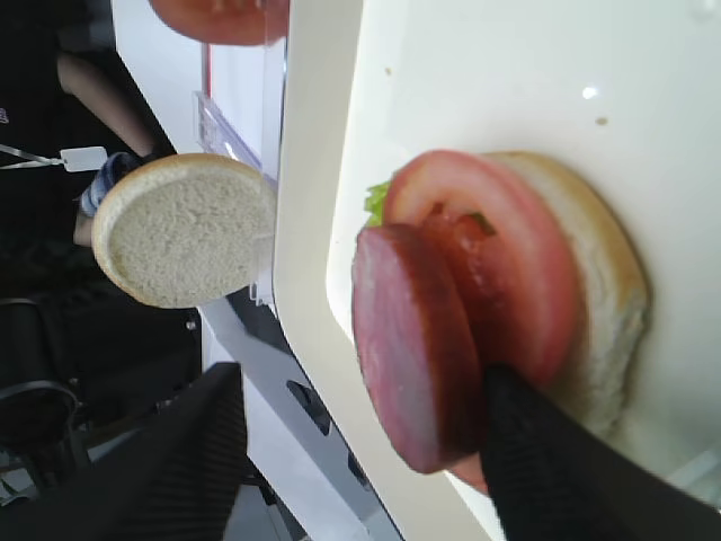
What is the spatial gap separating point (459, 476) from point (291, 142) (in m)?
0.135

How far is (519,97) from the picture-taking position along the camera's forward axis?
140 millimetres

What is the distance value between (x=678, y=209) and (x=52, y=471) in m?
0.522

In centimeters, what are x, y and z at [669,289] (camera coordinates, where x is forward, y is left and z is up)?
(11.5, -6.4, -0.7)

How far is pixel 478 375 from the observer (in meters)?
0.115

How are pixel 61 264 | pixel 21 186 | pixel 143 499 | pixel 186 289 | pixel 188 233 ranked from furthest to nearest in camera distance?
pixel 61 264 > pixel 21 186 > pixel 186 289 > pixel 188 233 > pixel 143 499

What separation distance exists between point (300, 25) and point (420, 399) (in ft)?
0.449

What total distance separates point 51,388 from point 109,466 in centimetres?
36.0

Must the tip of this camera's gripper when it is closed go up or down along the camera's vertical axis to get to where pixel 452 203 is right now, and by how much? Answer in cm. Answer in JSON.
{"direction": "up", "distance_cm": 4.5}

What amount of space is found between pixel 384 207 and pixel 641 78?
69mm

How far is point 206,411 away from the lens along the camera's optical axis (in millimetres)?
96

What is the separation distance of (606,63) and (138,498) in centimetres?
11.7

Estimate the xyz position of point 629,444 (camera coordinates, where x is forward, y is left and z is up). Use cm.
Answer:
(13.3, -6.4, -4.6)

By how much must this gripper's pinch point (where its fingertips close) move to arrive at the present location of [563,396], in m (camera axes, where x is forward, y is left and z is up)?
(0.004, -0.045, 0.001)

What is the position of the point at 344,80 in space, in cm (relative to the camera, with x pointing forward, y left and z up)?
(20.8, 0.7, 6.5)

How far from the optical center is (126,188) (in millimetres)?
247

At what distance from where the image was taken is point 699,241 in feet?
0.355

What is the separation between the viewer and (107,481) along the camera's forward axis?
0.242ft

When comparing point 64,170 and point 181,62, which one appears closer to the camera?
point 181,62

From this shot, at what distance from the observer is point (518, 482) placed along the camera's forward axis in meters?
0.097

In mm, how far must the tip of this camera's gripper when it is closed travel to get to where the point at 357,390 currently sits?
122

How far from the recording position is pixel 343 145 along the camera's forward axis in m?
0.225

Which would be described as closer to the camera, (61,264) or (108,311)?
(108,311)

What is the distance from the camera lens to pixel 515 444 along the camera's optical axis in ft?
0.321

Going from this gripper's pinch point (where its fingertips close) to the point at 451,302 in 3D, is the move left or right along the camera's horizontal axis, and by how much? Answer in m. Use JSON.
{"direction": "right", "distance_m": 0.019}

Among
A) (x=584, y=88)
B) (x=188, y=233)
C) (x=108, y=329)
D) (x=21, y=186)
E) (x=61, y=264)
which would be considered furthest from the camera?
(x=61, y=264)
